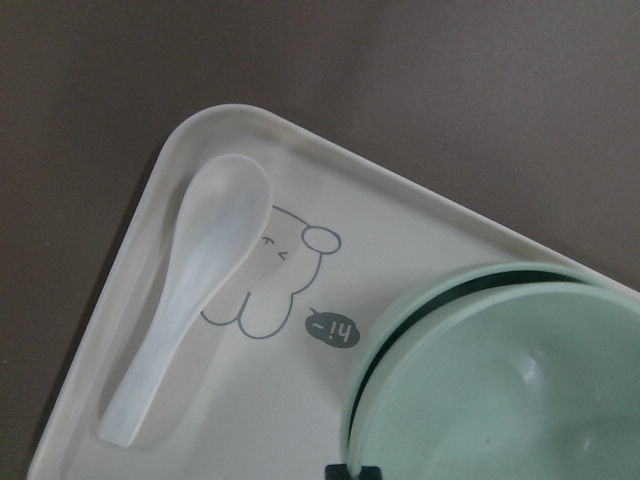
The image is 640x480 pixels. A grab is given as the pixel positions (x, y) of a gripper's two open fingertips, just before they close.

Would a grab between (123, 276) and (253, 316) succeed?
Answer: Yes

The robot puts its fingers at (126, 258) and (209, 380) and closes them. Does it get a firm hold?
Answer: Yes

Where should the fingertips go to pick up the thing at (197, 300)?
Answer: [[137, 284], [229, 320]]

